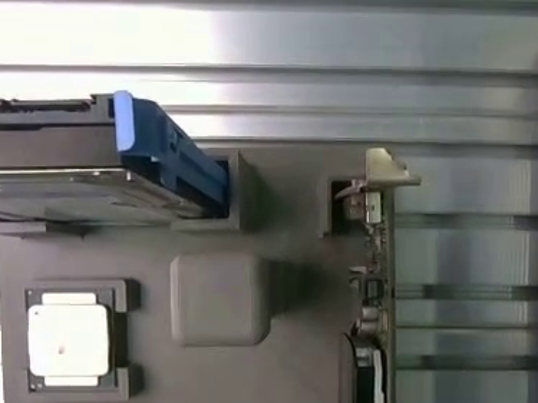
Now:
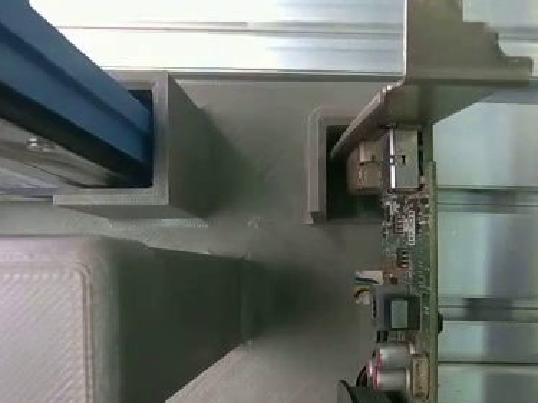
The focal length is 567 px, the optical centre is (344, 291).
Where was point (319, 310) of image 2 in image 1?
[327, 292]
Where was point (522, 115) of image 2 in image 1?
[458, 165]
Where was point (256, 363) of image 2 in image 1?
[288, 326]
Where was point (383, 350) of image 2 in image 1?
[364, 310]
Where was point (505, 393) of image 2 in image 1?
[449, 347]
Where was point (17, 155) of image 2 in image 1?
[169, 207]
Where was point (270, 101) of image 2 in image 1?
[294, 158]
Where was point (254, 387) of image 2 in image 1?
[285, 343]
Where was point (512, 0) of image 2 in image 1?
[450, 91]
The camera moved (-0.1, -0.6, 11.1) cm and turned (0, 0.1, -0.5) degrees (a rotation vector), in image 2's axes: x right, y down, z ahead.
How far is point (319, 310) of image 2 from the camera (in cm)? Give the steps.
Same point in image 1: (327, 292)
Lens distortion: small
Without the rotation = (327, 292) rotated by (0, -0.1, 0.5) degrees = (326, 292)
Parallax in y = 292 - 310 = -18 px
Pixels from centre = 292 - 291 = 1 px
Depth = (focal length · move down - pixels from centre · move ahead) / parallax = (567 · (-0.6) - 1 · 11.1) / (-18) = (-340.2 - 11.1) / (-18) = -351.3 / (-18) = 19.5 cm
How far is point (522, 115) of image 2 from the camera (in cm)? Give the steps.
Same point in image 1: (458, 165)
Lens distortion: small
Without the rotation = (458, 165) rotated by (0, -0.1, 0.5) degrees = (458, 166)
Parallax in x = 458 - 522 = -64 px
Pixels from centre = 458 - 344 = 114 px
Depth = (focal length · move right - pixels from centre · move ahead) / parallax = (567 · (-0.1) - 114 · 11.1) / (-64) = (-56.7 - 1265.4) / (-64) = -1322.1 / (-64) = 20.7 cm
